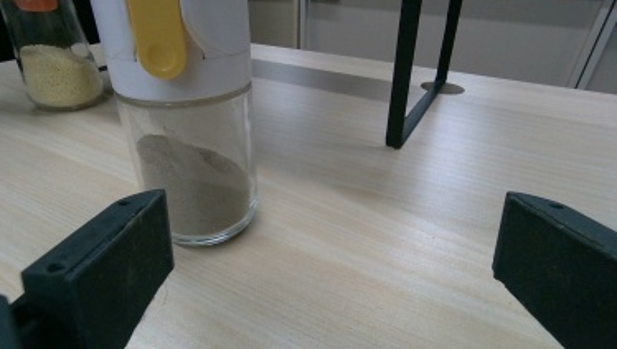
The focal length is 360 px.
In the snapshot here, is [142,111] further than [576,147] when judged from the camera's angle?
No

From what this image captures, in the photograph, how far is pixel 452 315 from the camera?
5.78 inches

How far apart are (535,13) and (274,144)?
51.21 inches

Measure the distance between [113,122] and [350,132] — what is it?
0.655ft

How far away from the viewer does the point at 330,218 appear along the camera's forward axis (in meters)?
0.199

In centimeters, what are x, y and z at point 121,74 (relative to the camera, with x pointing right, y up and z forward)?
(-6.9, 3.7, 13.0)

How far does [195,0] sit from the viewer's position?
119mm

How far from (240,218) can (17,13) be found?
0.264m

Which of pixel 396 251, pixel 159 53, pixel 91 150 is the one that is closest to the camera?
pixel 159 53

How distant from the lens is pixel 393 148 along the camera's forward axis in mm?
270

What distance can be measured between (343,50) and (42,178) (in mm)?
1432

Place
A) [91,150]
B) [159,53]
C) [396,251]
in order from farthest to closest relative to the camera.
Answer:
[91,150] > [396,251] > [159,53]

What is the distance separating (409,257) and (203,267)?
0.322 ft

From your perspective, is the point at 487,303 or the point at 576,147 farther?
the point at 576,147

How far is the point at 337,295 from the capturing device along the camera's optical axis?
153 mm

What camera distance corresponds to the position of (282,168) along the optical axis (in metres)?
0.242

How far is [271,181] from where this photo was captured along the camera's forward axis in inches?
8.95

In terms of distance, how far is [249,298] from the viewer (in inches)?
5.89

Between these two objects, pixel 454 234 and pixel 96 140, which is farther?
pixel 96 140

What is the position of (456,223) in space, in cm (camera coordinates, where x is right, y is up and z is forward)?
(8.1, -2.7, 19.9)

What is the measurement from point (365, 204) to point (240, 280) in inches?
3.44

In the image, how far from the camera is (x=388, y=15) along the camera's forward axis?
1375mm

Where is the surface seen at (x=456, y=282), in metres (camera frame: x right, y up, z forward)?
(0.066, -0.049, 0.162)
